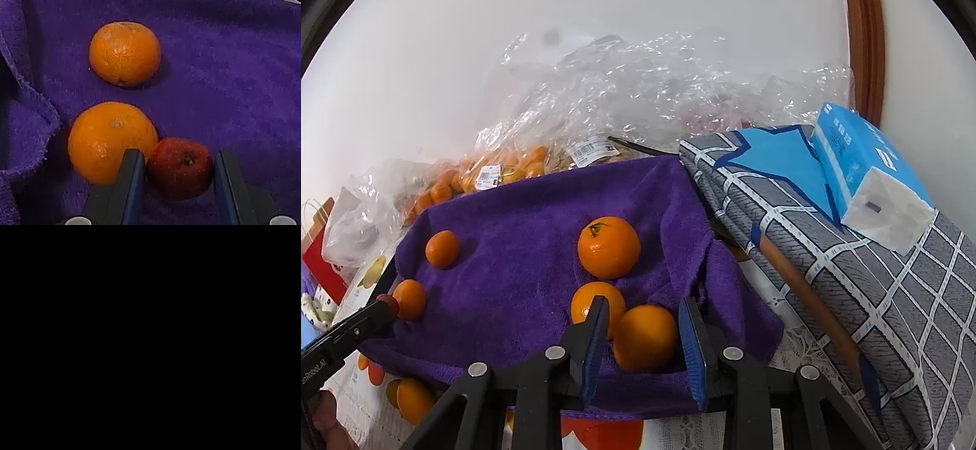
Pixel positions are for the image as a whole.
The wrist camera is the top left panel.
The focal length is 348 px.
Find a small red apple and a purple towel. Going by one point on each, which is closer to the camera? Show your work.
Small red apple: at (178, 167), depth ≈ 11.6 cm
Purple towel: at (240, 52), depth ≈ 27.2 cm
Depths: 11.6 < 27.2
Answer: small red apple
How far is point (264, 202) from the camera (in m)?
0.089
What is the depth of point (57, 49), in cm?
21.0
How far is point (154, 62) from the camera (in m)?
0.199
